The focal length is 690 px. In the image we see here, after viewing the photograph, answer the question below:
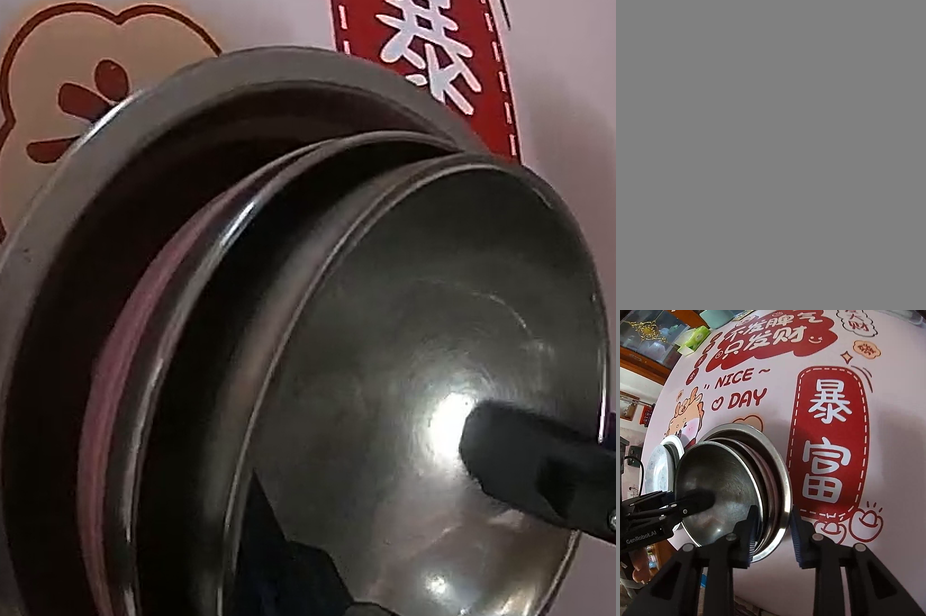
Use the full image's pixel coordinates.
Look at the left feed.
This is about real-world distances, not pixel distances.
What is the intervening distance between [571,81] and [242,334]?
0.28 meters

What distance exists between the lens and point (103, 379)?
0.310 ft

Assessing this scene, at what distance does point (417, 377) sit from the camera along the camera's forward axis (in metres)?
0.15

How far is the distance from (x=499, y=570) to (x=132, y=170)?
0.12m

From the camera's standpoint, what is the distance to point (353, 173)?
108 millimetres

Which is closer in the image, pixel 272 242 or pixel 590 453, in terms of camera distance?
pixel 272 242

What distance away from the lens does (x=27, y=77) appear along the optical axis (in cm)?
14.9

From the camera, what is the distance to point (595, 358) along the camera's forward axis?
0.492 ft

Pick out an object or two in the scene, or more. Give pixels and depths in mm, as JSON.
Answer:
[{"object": "wide steel basin", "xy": [5, 328], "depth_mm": 93}]

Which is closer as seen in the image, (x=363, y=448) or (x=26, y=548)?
(x=26, y=548)

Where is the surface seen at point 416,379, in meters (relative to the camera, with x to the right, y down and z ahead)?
(0.024, 0.015, 0.151)

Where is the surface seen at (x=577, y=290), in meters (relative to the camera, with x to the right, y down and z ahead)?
(0.060, -0.004, 0.144)

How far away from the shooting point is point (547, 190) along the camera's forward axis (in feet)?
0.43

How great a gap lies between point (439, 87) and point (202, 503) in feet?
0.64

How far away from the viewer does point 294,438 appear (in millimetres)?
140

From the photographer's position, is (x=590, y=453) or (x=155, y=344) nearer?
(x=155, y=344)

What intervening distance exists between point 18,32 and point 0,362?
97 millimetres

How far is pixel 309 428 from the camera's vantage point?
0.467ft
